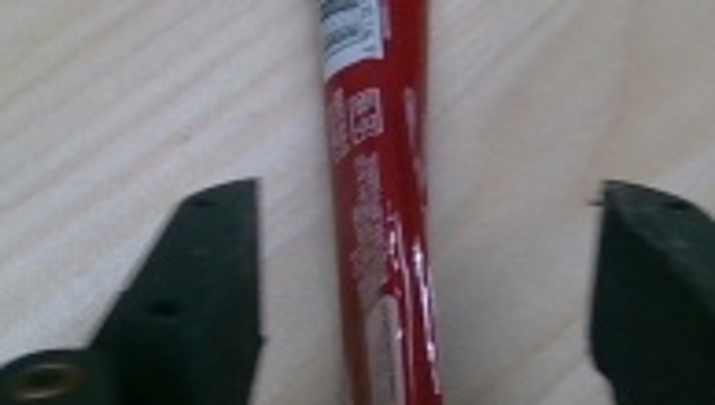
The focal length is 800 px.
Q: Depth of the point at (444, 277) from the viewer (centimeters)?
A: 13.7 centimeters
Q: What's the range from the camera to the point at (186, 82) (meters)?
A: 0.152 meters
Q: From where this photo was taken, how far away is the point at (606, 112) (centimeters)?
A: 15.4 centimeters
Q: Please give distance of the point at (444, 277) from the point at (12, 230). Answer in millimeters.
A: 75 millimeters
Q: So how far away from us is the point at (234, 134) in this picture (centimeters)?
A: 14.8 centimeters
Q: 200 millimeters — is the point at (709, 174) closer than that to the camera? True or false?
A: true
